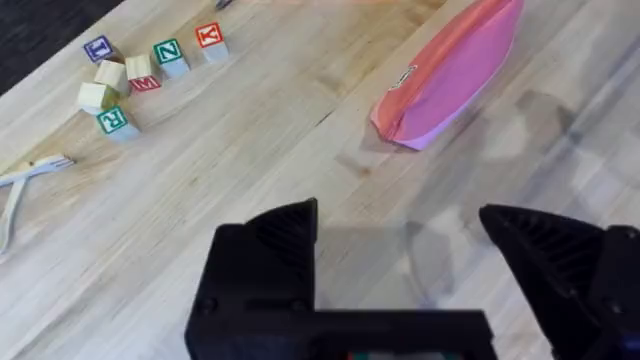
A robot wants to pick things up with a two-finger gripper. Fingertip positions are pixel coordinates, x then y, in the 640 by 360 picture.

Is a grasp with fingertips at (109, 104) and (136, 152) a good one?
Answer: No

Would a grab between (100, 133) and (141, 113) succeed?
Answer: Yes

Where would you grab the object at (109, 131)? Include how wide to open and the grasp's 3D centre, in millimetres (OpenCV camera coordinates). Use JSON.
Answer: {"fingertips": [[103, 137], [143, 117]], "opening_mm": 53, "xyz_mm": [-237, -68, 445]}

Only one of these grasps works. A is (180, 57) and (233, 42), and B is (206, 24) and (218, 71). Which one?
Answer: B

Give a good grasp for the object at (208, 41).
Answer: [[195, 52], [233, 41]]

